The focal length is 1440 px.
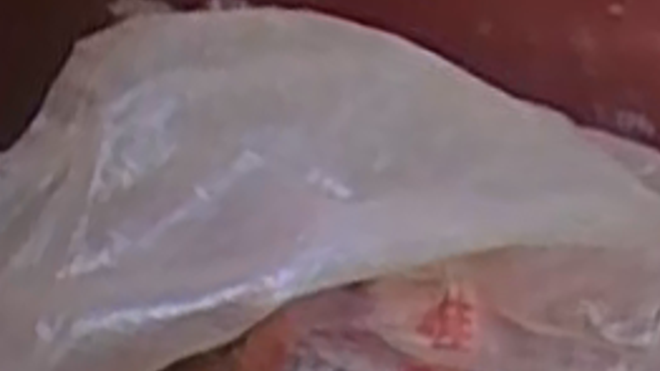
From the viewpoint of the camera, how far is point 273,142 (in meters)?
0.969

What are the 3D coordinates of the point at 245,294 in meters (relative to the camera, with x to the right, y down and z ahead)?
(-0.051, 0.065, 0.872)

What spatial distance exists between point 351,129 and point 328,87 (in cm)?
5.0

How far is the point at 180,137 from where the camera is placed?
98.4 centimetres

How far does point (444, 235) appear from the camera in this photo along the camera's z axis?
0.893 meters

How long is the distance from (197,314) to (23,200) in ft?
0.621

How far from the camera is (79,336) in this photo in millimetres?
906

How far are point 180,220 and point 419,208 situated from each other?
165mm

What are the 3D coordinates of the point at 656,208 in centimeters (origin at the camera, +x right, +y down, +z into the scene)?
(21.2, 1.6, 98.3)

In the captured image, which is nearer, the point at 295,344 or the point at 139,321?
the point at 139,321

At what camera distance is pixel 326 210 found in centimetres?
91.9

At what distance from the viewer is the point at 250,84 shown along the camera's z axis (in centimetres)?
100.2

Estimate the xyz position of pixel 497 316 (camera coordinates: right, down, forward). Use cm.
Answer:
(10.9, 8.7, 97.0)

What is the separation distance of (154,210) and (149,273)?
0.149 ft

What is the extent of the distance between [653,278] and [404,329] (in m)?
0.161

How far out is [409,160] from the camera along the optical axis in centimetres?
95.7

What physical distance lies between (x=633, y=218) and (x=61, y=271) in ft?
1.239

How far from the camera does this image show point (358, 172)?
944 mm

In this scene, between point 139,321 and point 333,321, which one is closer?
point 139,321

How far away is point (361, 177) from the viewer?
94.2cm
